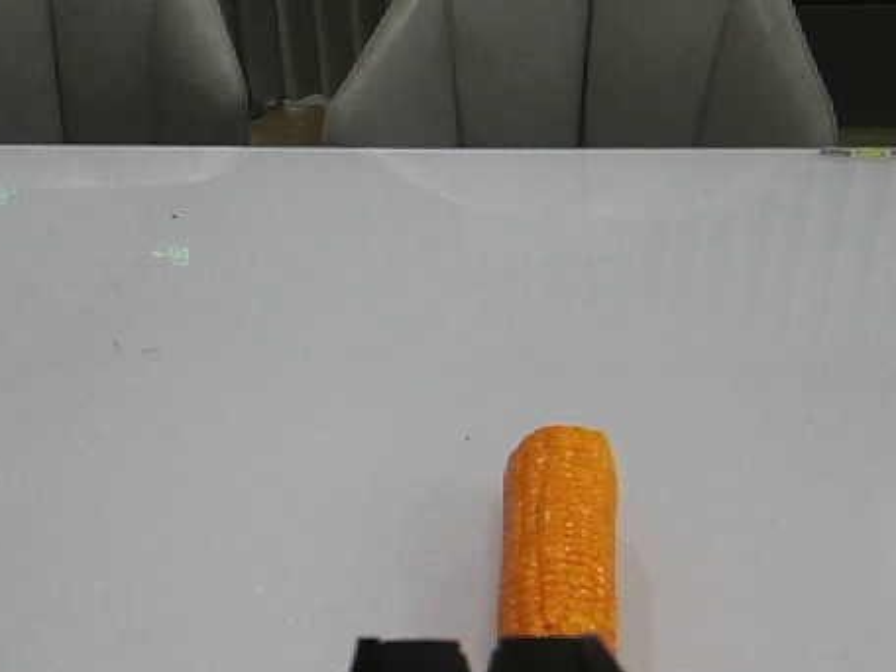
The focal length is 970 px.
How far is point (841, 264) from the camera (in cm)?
61.4
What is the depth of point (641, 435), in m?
0.45
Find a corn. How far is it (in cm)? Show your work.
Pixel: (560, 531)
Opposite edges: (504, 538), (616, 539)
Apparent span = √((616 − 504)² + (539 − 538)²) = 112 px
Physical span ≈ 3.9 cm
Distance from the camera = focal length × physical span ÷ apparent span = 970 × 3.9 ÷ 112 = 33.8 cm
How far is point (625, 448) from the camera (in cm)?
44.1
